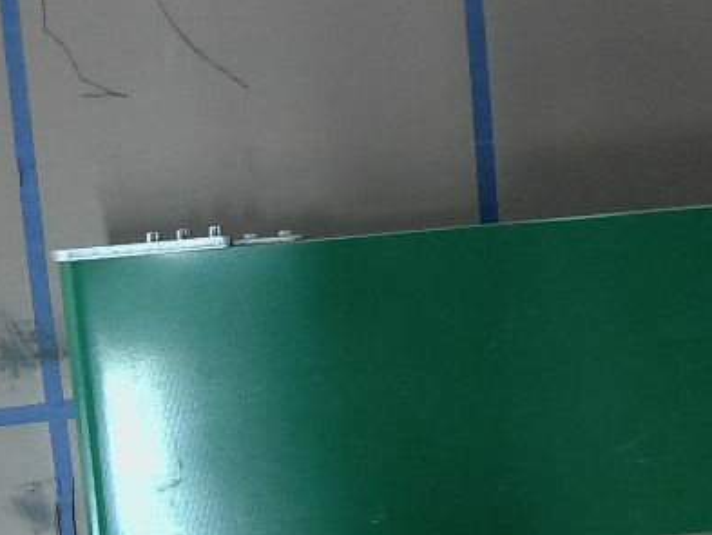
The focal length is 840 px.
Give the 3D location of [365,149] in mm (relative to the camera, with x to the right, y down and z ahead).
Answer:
(4, -62, 453)

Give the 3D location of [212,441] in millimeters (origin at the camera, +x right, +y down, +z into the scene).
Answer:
(-66, 81, 381)

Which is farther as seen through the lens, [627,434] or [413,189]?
[413,189]

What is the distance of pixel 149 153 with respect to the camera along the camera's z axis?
44.5 centimetres

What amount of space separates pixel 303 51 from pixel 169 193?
10.3cm

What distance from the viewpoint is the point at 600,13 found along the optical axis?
0.460m

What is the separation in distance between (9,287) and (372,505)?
22.6cm

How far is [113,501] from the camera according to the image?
0.377m

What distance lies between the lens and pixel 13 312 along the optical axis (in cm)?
44.1

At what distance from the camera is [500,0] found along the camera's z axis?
456 millimetres

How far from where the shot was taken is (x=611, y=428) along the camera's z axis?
0.394 metres

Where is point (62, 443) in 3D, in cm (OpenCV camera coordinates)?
(-16.1, 9.6, 44.4)

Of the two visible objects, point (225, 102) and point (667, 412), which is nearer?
point (667, 412)

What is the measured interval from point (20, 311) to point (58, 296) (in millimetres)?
22

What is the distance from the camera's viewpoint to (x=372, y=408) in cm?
38.6

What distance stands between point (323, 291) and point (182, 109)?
137mm

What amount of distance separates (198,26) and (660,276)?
262 millimetres

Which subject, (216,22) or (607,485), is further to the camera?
(216,22)

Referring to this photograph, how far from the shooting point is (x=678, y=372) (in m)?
0.396

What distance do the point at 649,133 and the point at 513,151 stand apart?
7.2 cm

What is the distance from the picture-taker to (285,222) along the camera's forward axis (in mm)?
450
